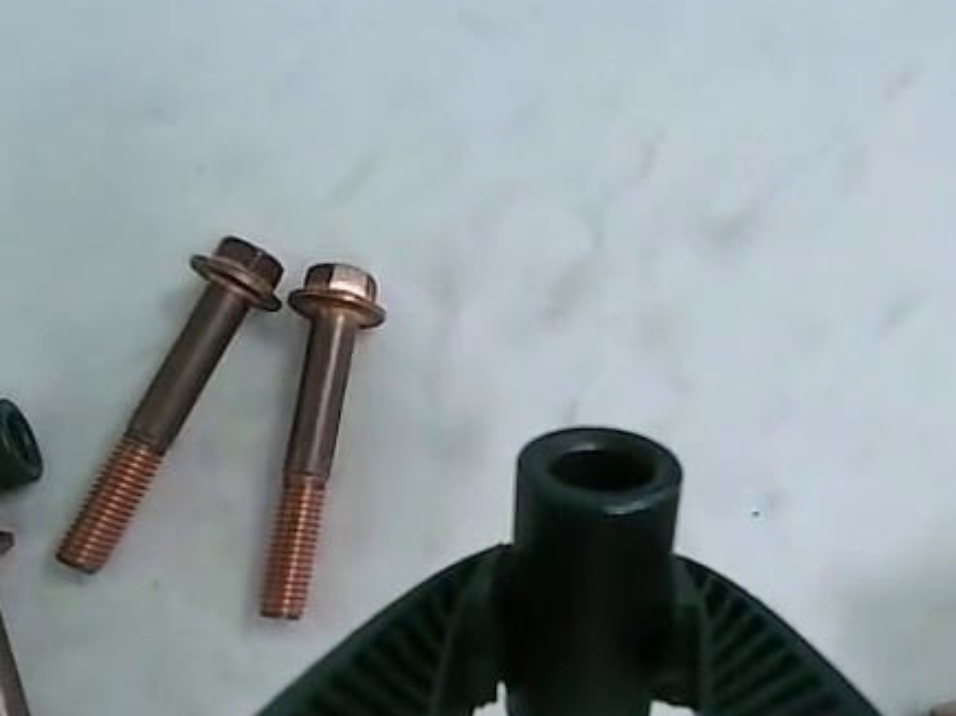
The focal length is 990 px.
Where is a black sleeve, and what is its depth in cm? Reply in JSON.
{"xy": [594, 523], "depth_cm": 11.3}
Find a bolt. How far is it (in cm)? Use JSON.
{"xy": [308, 435], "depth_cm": 20.2}
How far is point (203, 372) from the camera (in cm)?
20.4
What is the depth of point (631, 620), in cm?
12.0
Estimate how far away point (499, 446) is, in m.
0.215
